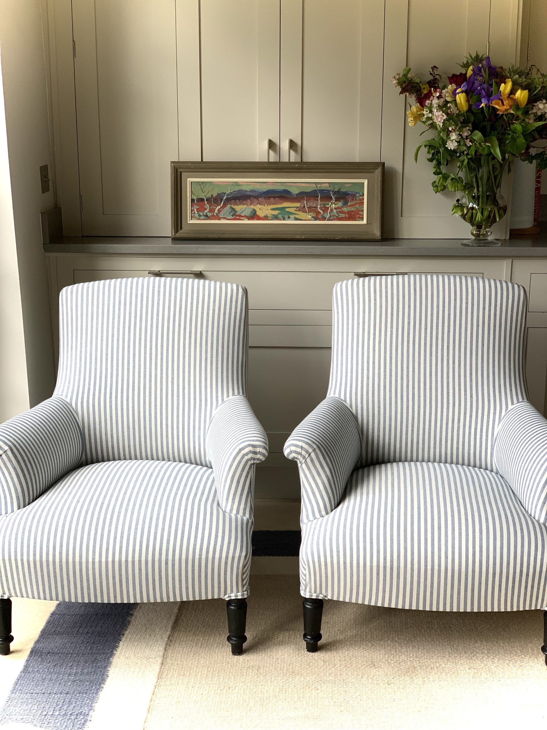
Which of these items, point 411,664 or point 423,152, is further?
point 423,152

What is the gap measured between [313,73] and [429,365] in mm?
1350

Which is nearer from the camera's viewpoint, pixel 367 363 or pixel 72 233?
pixel 367 363

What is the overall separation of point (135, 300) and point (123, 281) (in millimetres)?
82

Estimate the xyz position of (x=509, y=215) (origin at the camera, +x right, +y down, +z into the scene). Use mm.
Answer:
(976, -619, 2850)

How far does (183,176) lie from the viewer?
9.09 feet

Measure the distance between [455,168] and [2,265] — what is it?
1.79 meters

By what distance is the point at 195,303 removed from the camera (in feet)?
7.04

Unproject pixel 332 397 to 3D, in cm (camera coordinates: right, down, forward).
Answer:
(18, 10, 216)

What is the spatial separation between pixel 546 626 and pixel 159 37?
8.08ft

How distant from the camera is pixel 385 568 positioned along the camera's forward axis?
1658mm

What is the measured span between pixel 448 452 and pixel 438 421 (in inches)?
3.8

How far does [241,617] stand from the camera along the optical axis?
1796 millimetres

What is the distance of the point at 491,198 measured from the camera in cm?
266

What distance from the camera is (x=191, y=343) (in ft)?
7.00

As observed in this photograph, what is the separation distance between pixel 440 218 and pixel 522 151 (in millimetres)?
417

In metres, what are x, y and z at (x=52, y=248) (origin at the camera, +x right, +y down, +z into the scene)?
(-0.86, -0.45, 2.67)

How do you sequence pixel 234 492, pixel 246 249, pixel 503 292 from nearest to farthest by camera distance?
pixel 234 492 < pixel 503 292 < pixel 246 249

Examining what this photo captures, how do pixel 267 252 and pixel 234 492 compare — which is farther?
pixel 267 252

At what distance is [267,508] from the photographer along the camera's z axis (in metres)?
2.73

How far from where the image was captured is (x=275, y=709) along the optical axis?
64.7 inches

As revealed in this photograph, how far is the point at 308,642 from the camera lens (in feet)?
6.02

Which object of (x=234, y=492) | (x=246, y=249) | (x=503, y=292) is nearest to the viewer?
(x=234, y=492)
